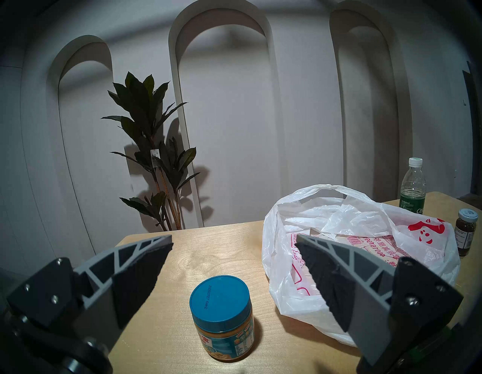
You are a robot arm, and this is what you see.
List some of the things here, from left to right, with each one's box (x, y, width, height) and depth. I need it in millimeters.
green potted plant: [103, 72, 96, 159], 1353 mm
peanut butter jar: [189, 275, 66, 87], 197 mm
white plastic bag: [262, 185, 198, 161], 470 mm
red and white package: [287, 229, 33, 67], 295 mm
red and white package: [336, 235, 75, 32], 362 mm
green plastic bottle: [399, 158, 27, 56], 358 mm

